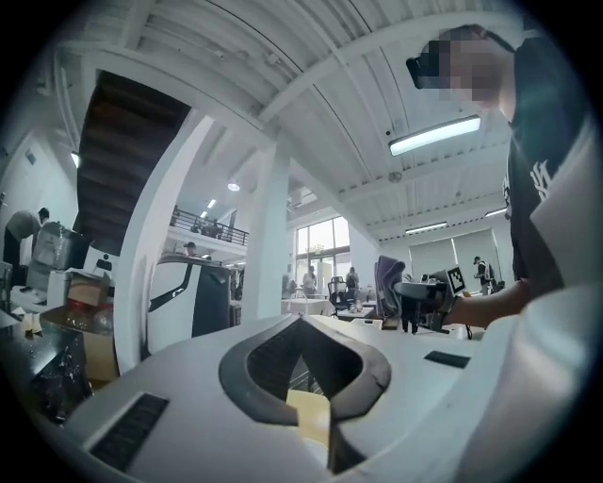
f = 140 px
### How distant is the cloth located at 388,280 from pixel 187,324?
Approx. 126.5 cm

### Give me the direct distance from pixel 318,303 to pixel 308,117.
Approx. 236.0 cm

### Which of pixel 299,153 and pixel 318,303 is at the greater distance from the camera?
Pixel 318,303

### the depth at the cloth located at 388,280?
Approx. 26.6 cm

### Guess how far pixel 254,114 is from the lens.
Approx. 109.2 cm

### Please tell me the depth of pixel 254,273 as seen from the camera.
Approx. 95.7 cm

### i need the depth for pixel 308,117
Approx. 123.5 cm

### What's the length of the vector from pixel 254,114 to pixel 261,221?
Approx. 110.3 cm

